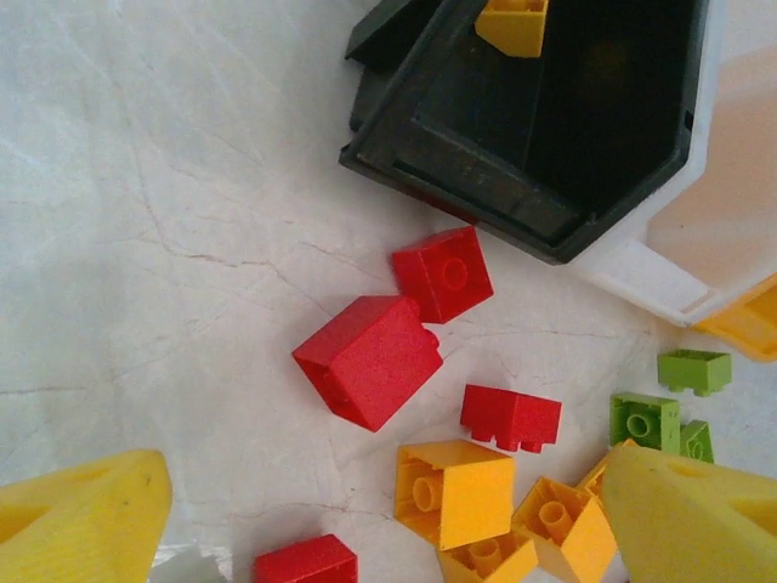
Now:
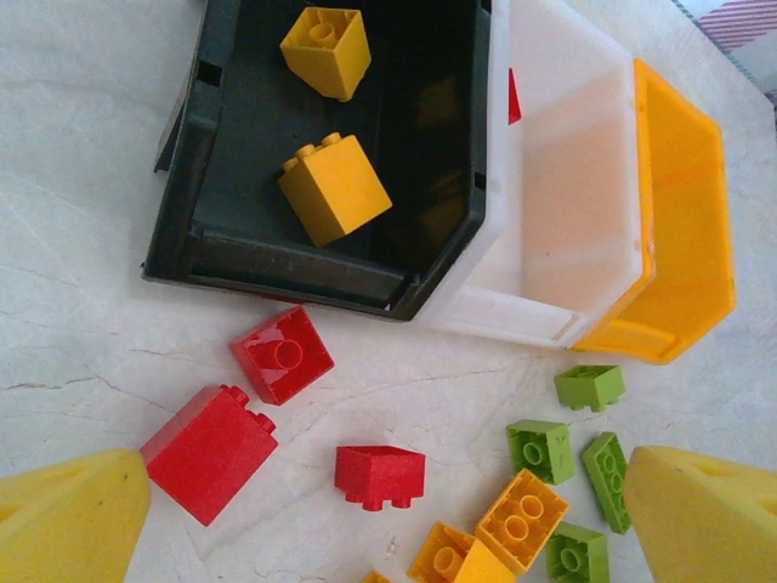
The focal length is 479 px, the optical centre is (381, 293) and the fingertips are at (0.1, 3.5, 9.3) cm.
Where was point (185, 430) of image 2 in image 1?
[364, 331]
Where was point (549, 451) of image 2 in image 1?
[661, 424]
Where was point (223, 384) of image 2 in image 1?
[383, 295]
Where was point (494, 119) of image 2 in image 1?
[707, 58]
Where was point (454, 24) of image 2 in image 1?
out of view
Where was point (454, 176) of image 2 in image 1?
[650, 114]
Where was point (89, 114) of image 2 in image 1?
out of view
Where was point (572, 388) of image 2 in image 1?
[678, 368]
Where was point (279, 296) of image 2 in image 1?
[459, 211]
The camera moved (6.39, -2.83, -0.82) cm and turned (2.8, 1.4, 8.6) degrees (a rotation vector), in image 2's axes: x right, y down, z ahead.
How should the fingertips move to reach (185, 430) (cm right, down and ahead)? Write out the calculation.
Same point in image 1: (364, 331)
Lens distortion: small
Corrected for the turn = (364, 331) rotated by (-2.8, -1.4, -8.6) degrees = (360, 358)
Parallax in x = 360 - 185 = 175 px
Pixels from centre = 360 - 381 = -21 px
Depth = (focal length × move right - pixels from centre × move ahead) / parallax = (479 × 6.39 - (-21) × (-0.82)) / 175 = (3060.81 - 17.22) / 175 = 3043.59 / 175 = 17.4 cm
Right of the camera = (x - centre x) × depth / focal length = (185 - 381) × 17.4 / 479 = -7.1 cm
Down from the camera = (y - centre y) × depth / focal length = (430 - 293) × 17.4 / 479 = 5.0 cm
Offset = (right, down, depth) - fingertips = (-7.1, 5.0, 17.4) - (0.1, 3.5, 9.3) = (-7.2, 1.5, 8.1) cm
Between the fingers? no
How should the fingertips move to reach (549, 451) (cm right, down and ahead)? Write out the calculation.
Same point in image 1: (661, 424)
Lens distortion: small
Corrected for the turn = (661, 424) rotated by (-2.8, -1.4, -8.6) degrees = (667, 405)
Parallax in x = 667 - 549 = 118 px
Pixels from centre = 667 - 381 = 286 px
Depth = (focal length × move right - pixels from centre × move ahead) / parallax = (479 × 6.39 - 286 × (-0.82)) / 118 = (3060.81 - (-234.52)) / 118 = 3295.33 / 118 = 27.9 cm
Right of the camera = (x - centre x) × depth / focal length = (549 - 381) × 27.9 / 479 = 9.8 cm
Down from the camera = (y - centre y) × depth / focal length = (451 - 293) × 27.9 / 479 = 9.2 cm
Offset = (right, down, depth) - fingertips = (9.8, 9.2, 27.9) - (0.1, 3.5, 9.3) = (9.7, 5.7, 18.6) cm
Between the fingers? no
